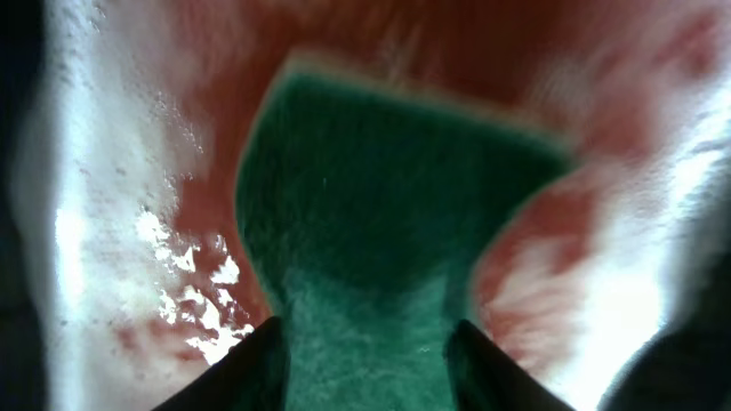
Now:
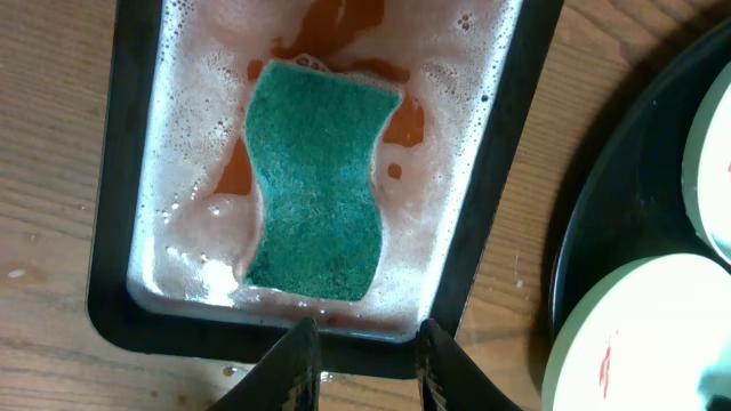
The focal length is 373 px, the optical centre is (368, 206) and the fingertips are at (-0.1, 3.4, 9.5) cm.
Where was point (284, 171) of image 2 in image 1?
[314, 288]
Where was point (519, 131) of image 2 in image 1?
out of view
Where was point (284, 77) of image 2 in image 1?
[316, 104]
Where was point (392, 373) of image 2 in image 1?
out of view
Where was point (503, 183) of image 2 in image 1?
out of view
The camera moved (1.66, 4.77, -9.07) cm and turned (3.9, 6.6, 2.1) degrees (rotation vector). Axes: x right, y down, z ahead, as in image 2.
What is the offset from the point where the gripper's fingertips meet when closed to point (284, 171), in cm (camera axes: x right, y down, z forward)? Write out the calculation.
In image 1: (314, 288)
Lens distortion: small
With the camera's turn undone = (314, 288) rotated by (-3.9, -6.6, -2.1) degrees = (271, 320)
Disparity in y = 320 − 171 = 149 px
Pixels from centre = 320 − 206 = 114 px
Depth = (focal length × move down − pixels from centre × move ahead) ÷ disparity = (373 × 4.77 − 114 × (-9.07)) ÷ 149 = (1779.21 − (-1033.98)) ÷ 149 = 2813.19 ÷ 149 = 18.9 cm
Right of the camera = (x − centre x) × depth ÷ focal length = (284 − 368) × 18.9 ÷ 373 = -4.3 cm
Down from the camera = (y − centre y) × depth ÷ focal length = (171 − 206) × 18.9 ÷ 373 = -1.8 cm
From the fingertips = (right, down, depth) − fingertips = (-4.3, -1.8, 18.9) − (-0.1, 3.4, 9.5) = (-4.2, -5.2, 9.4) cm
Between the fingers? no
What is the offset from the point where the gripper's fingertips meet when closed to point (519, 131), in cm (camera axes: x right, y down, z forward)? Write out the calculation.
In image 1: out of view, so can't triangulate
Depth ≈ 19.9 cm
Right of the camera = (x − centre x) × depth ÷ focal length = (519 − 368) × 19.9 ÷ 373 = 8.1 cm
Down from the camera = (y − centre y) × depth ÷ focal length = (131 − 206) × 19.9 ÷ 373 = -4.0 cm
From the fingertips = (right, down, depth) − fingertips = (8.1, -4.0, 19.9) − (-0.1, 3.4, 9.5) = (8.2, -7.4, 10.4) cm
Between the fingers? no
